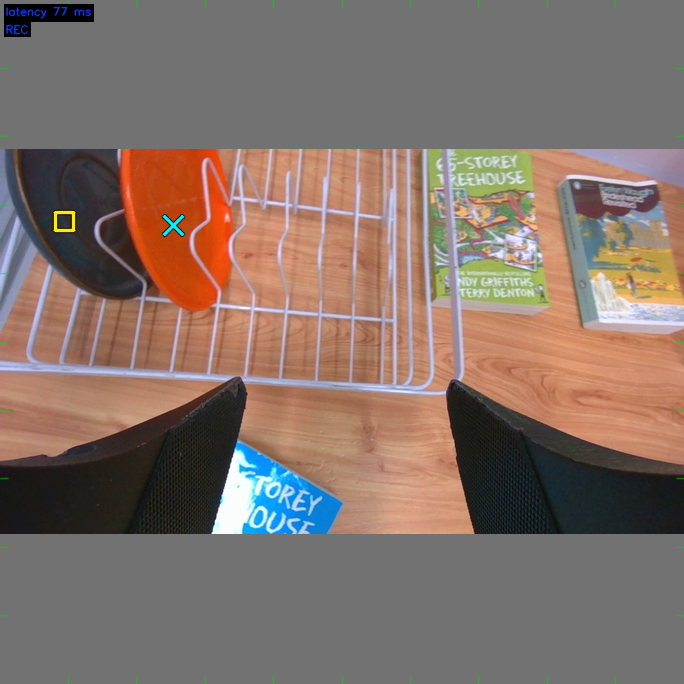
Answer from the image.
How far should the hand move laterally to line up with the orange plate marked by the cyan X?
Left: 12.3 cm
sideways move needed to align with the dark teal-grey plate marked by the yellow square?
Left: 18.2 cm
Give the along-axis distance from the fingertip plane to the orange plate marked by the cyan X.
13.7 cm
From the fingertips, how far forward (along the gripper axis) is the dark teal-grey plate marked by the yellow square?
12.0 cm
